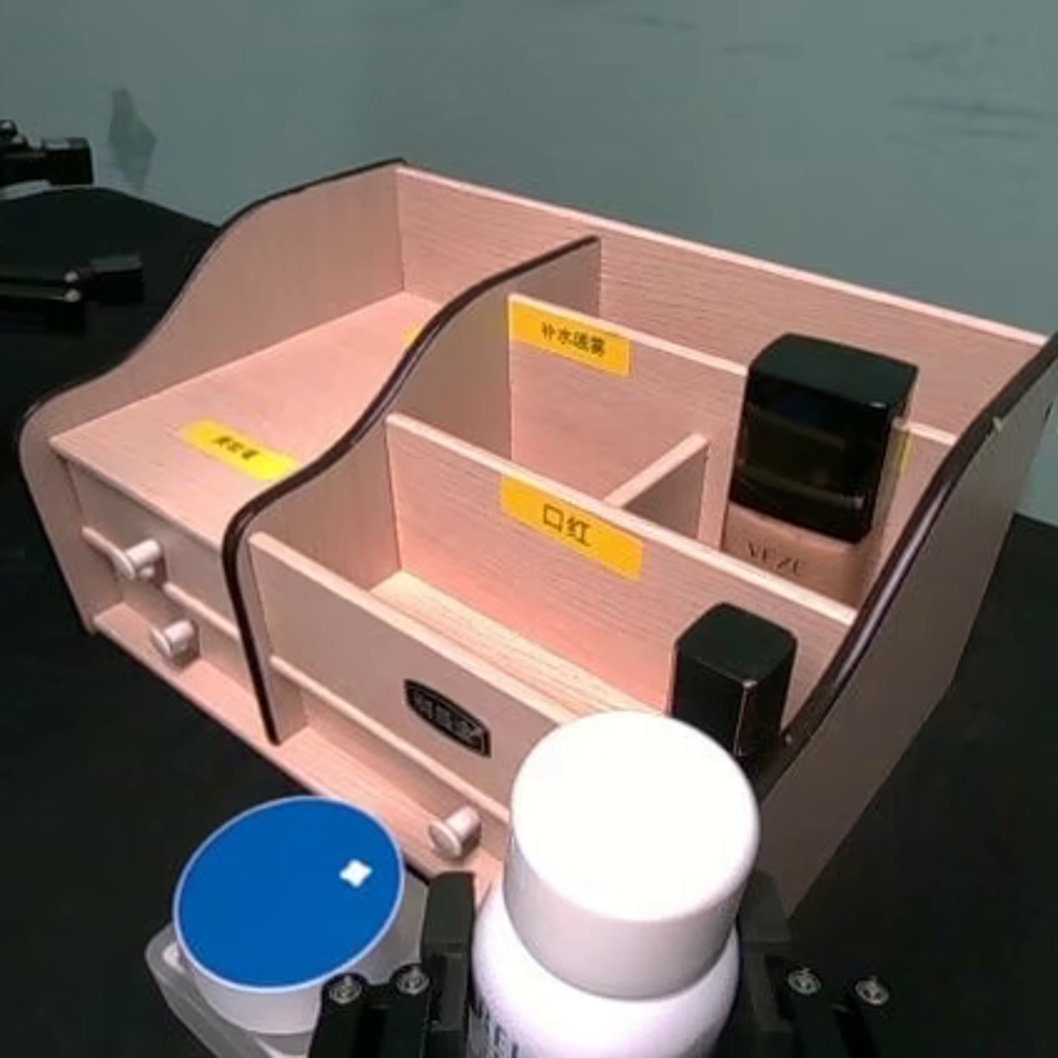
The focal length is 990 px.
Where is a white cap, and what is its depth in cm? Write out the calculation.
Pixel: (637, 824)
Edge pixels: (615, 997), (647, 714)
Size in the image = sqrt((647 - 615)**2 + (997 - 714)**2) = 285 px
Real size ~ 3.8 cm
Depth = focal length * real size / size in the image = 990 * 3.8 / 285 = 13.2 cm
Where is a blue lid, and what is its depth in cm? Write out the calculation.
Pixel: (288, 897)
Edge pixels: (175, 892), (402, 892)
Size in the image = 402 - 175 = 227 px
Real size ~ 5.4 cm
Depth = focal length * real size / size in the image = 990 * 5.4 / 227 = 23.6 cm
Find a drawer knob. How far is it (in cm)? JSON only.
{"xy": [452, 834], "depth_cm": 27.8}
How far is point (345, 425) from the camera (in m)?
0.344
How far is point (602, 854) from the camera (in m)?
0.126
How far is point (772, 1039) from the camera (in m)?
0.134
